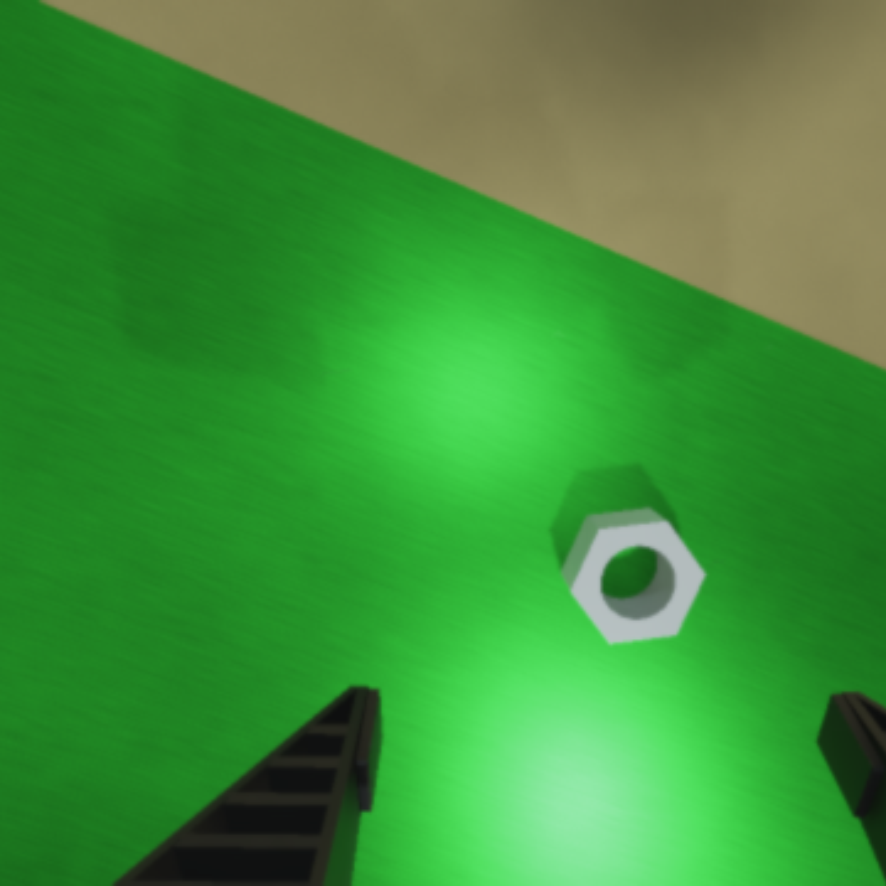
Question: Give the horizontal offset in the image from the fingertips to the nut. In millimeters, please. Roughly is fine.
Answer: 25 mm right

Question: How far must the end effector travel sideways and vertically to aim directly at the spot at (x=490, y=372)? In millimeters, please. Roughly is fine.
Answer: 20 mm left, then 30 mm up

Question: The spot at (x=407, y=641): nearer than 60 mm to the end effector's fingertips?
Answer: no

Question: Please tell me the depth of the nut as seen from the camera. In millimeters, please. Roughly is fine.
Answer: 206 mm

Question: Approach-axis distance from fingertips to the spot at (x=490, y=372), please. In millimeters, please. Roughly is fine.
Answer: 95 mm

